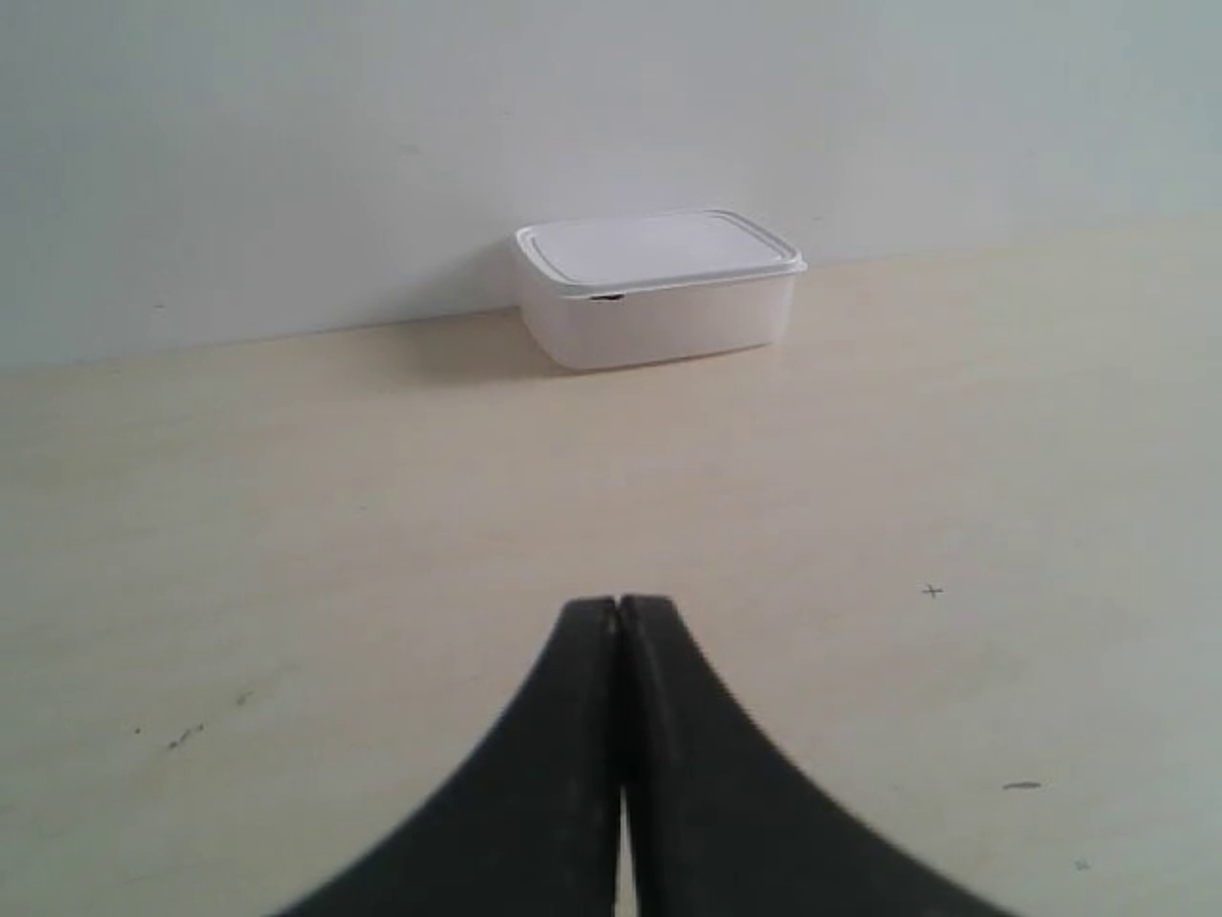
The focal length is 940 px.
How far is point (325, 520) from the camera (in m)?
0.472
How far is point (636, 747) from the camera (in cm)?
9.2
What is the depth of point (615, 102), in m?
0.656
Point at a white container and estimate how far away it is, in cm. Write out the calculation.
Position in the image: (657, 287)
Edges: (520, 300), (794, 277)
Size in pixels = sqrt((794 - 520)^2 + (300 - 277)^2) = 275 px
Real size ≈ 18.7 cm
Depth = focal length * real size / size in pixels = 940 * 18.7 / 275 = 63.9 cm
